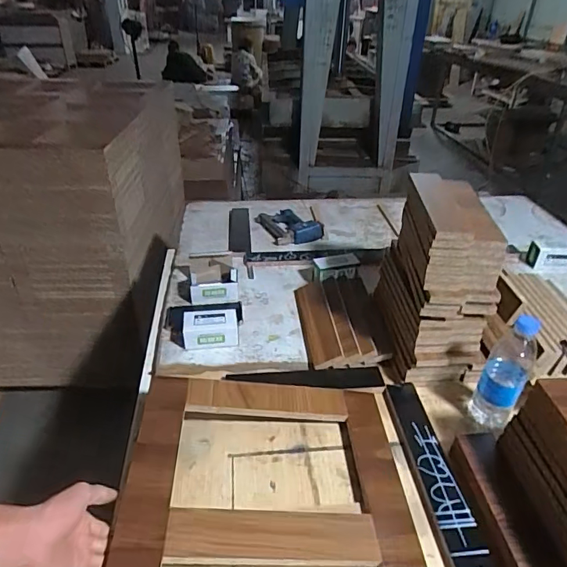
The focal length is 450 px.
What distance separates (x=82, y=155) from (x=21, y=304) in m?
0.628

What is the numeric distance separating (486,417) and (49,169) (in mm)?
1368

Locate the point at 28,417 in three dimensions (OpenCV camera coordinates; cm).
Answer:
(-108.0, 57.0, 188.8)

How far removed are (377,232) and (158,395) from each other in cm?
93.1

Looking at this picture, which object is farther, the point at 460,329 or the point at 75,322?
the point at 75,322

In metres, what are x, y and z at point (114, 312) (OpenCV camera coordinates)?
(-0.627, 0.106, 1.648)

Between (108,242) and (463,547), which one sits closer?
(463,547)

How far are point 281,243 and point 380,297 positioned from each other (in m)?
0.383

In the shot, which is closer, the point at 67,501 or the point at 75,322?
the point at 67,501

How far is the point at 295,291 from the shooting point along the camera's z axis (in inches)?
43.83

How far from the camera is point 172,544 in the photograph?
21.03 inches

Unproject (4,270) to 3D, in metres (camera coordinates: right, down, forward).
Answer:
(-0.944, -0.044, 1.509)

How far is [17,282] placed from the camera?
153.1cm

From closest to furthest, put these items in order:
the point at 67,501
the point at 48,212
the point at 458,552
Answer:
the point at 67,501, the point at 458,552, the point at 48,212

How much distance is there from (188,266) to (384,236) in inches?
24.90

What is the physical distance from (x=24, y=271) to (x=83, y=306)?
0.731 feet

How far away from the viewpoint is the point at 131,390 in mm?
1889

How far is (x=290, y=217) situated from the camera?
1466 millimetres

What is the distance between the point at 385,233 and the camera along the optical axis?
4.695ft

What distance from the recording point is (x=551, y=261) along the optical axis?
1.246 metres

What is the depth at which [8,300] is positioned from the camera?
1589mm

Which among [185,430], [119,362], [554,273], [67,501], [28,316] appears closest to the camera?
[67,501]

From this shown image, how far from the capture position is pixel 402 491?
659 millimetres
